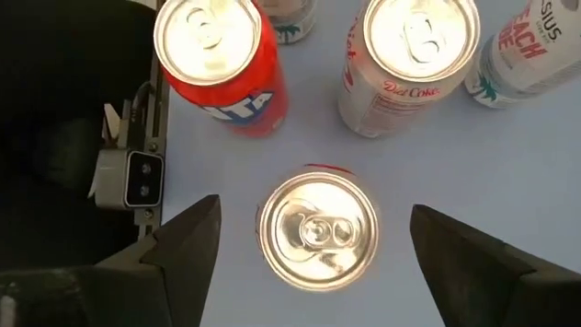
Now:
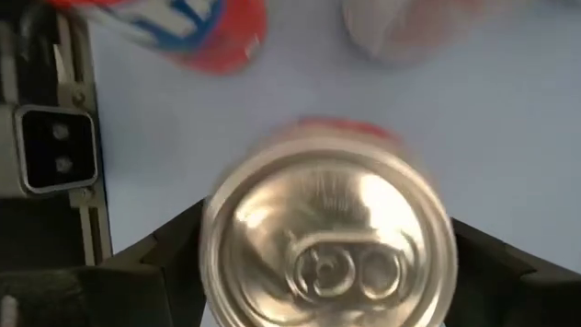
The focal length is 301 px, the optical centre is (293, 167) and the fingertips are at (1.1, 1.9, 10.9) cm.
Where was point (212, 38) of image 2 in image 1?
[259, 119]
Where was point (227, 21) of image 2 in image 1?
[268, 110]
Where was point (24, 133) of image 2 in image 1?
[130, 166]
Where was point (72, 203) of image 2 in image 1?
[135, 221]
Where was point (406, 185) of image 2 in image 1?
[355, 194]
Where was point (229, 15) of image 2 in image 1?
[270, 107]
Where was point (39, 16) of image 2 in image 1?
[141, 96]
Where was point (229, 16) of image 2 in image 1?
[270, 108]
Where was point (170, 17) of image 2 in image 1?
[243, 110]
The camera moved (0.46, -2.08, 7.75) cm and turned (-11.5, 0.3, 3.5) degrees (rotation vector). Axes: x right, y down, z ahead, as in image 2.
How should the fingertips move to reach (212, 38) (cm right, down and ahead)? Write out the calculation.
Match in image 1: (259, 119)
Lens distortion: small
Without the rotation = (259, 119) rotated by (11.5, -0.3, -3.5) degrees = (251, 56)
Disparity in x = 251 - 212 = 39 px
Pixels from centre = 251 - 293 = -42 px
Depth = (focal length · move right - pixels from centre · move ahead) / disparity = (301 · 0.46 - (-42) · 7.75) / 39 = (138.46 - (-325.5)) / 39 = 463.96 / 39 = 11.9 cm
Right of the camera = (x - centre x) · depth / focal length = (212 - 293) · 11.9 / 301 = -3.2 cm
Down from the camera = (y - centre y) · depth / focal length = (38 - 167) · 11.9 / 301 = -5.1 cm
Offset = (right, down, depth) - fingertips = (-3.2, -5.1, 11.9) - (1.1, 1.9, 10.9) = (-4.3, -7.0, 1.0) cm
Would closing now pinch that exact spot? no
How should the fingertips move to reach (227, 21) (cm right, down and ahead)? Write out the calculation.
Match in image 1: (268, 110)
Lens distortion: small
Without the rotation = (268, 110) rotated by (11.5, -0.3, -3.5) degrees = (259, 46)
Disparity in x = 259 - 227 = 32 px
Pixels from centre = 259 - 293 = -34 px
Depth = (focal length · move right - pixels from centre · move ahead) / disparity = (301 · 0.46 - (-34) · 7.75) / 32 = (138.46 - (-263.5)) / 32 = 401.96 / 32 = 12.6 cm
Right of the camera = (x - centre x) · depth / focal length = (227 - 293) · 12.6 / 301 = -2.8 cm
Down from the camera = (y - centre y) · depth / focal length = (21 - 167) · 12.6 / 301 = -6.1 cm
Offset = (right, down, depth) - fingertips = (-2.8, -6.1, 12.6) - (1.1, 1.9, 10.9) = (-3.9, -8.0, 1.7) cm
Would closing now pinch that exact spot? no
